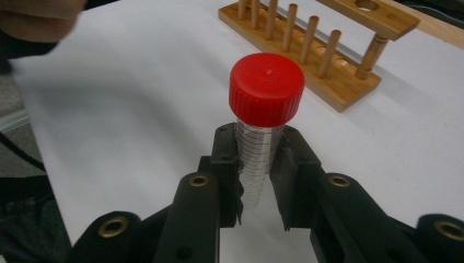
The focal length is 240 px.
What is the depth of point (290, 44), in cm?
29.4
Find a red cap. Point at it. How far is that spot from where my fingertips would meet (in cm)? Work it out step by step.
Where the fingertips would meet: at (250, 145), depth ≈ 11.2 cm
Red cap: at (266, 76), depth ≈ 5.4 cm
Ahead = object depth − fingertip depth = 5.4 − 11.2 = -5.8 cm
Right of the fingertips ≈ -0.1 cm
Down from the fingertips ≈ -1.9 cm
Straight-line distance = √(ahead² + right² + down²) = √((-5.8)² + (-0.1)² + (-1.9)²) = 6.1 cm
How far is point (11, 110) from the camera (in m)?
1.070
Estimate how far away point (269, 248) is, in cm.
18.4
